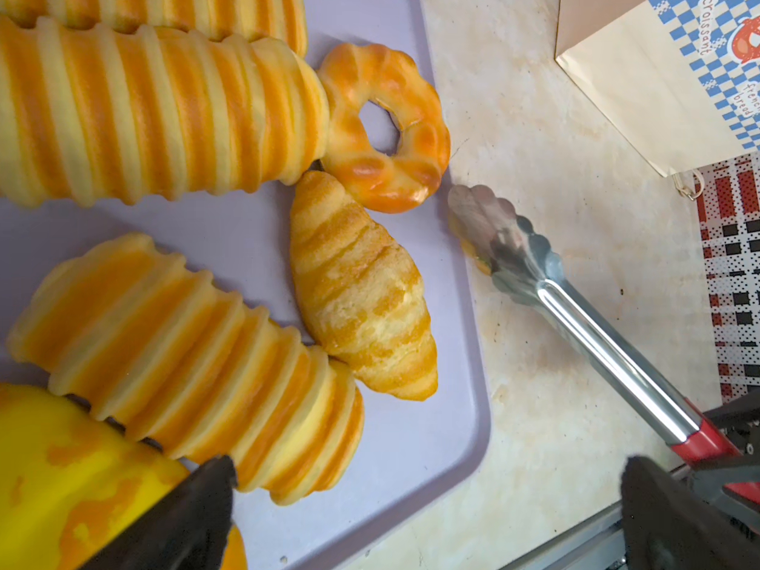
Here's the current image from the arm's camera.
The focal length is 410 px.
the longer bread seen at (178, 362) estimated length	14 cm.
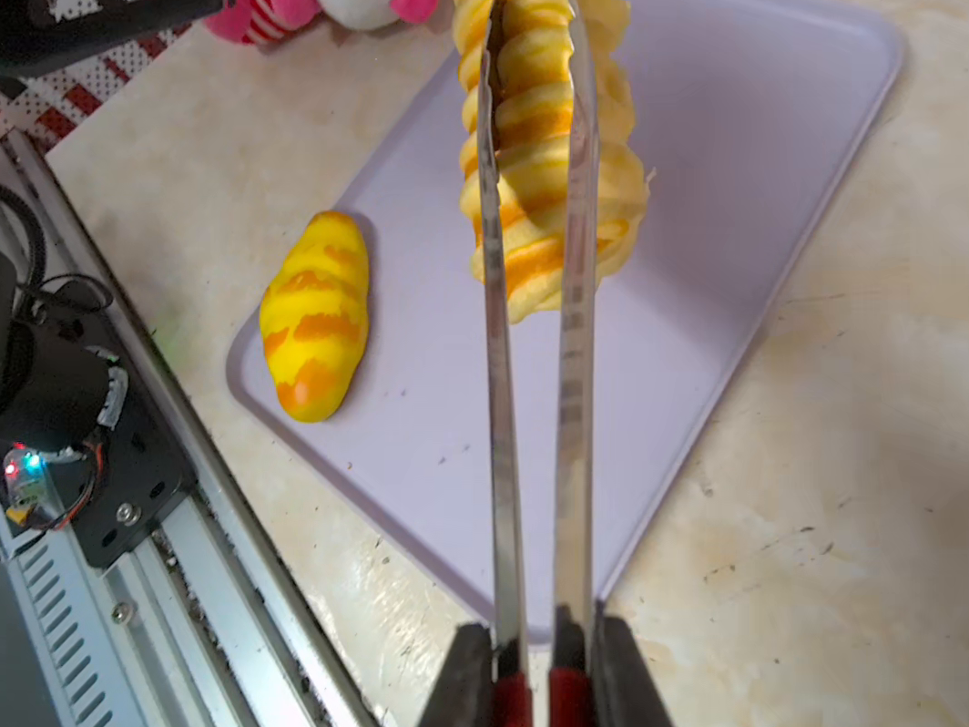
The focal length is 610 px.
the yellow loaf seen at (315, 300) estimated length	12 cm.
